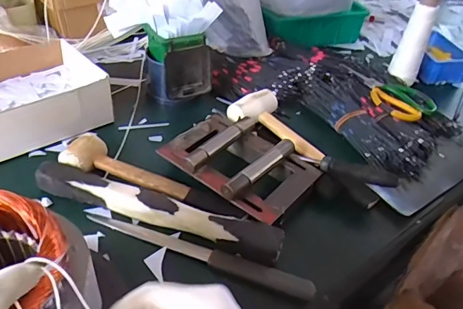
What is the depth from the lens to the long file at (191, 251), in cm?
50.0
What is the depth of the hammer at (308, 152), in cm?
63.0
